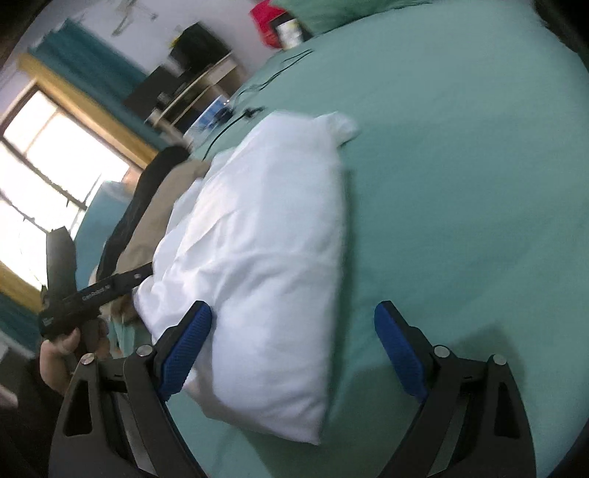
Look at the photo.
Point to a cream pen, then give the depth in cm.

I don't see the cream pen anywhere in the frame.

Point to a white garment, then give the depth in cm.

column 257, row 257, 10.7 cm

